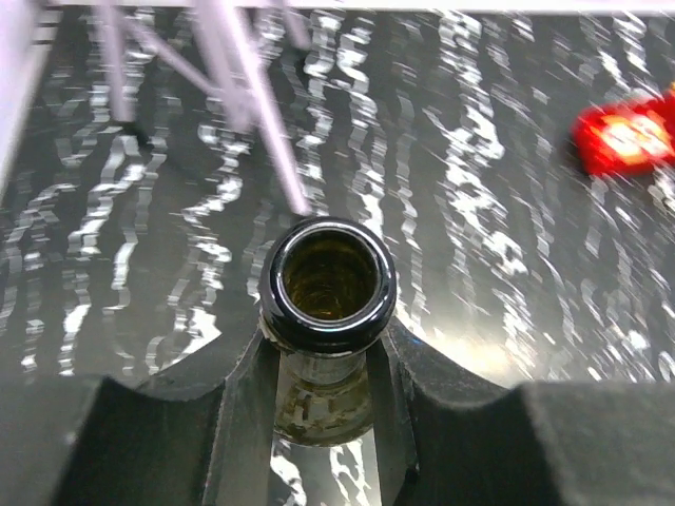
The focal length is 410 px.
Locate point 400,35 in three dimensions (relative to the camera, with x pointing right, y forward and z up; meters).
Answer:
(0.087, 0.506, 0.273)

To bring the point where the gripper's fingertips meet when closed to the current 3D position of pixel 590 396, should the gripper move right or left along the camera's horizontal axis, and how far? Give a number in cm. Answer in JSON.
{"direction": "right", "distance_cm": 2.3}

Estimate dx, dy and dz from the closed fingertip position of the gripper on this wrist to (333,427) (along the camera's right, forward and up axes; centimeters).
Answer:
(0.4, 1.7, -5.1)

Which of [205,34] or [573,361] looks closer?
[205,34]

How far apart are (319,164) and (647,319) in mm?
356

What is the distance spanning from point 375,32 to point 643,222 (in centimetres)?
37.2

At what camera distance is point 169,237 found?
0.417 metres

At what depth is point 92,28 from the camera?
1.678 ft

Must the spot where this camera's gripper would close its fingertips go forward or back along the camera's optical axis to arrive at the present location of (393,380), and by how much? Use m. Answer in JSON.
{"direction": "back", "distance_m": 0.059}

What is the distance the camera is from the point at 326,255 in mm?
115

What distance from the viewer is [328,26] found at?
0.511 m

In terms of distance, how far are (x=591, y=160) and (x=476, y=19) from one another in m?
0.234

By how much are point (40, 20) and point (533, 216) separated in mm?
650

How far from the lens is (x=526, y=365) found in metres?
0.374

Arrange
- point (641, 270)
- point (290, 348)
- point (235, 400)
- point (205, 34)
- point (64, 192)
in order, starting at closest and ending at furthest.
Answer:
1. point (235, 400)
2. point (290, 348)
3. point (205, 34)
4. point (641, 270)
5. point (64, 192)

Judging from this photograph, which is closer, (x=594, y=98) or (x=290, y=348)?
(x=290, y=348)

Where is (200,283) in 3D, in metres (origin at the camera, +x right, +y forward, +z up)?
(-0.125, 0.401, -0.026)

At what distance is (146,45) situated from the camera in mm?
502

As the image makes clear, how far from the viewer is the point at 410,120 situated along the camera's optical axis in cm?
46.4

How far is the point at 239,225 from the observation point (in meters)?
0.422

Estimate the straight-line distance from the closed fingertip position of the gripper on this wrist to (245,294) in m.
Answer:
0.261

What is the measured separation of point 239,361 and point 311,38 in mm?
510

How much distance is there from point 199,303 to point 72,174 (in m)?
0.209

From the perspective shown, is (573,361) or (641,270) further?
(641,270)

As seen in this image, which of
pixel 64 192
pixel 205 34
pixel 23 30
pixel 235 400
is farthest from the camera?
pixel 23 30

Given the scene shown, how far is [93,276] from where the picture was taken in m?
0.404

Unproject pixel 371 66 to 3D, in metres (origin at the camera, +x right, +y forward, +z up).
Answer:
(0.050, 0.489, 0.226)
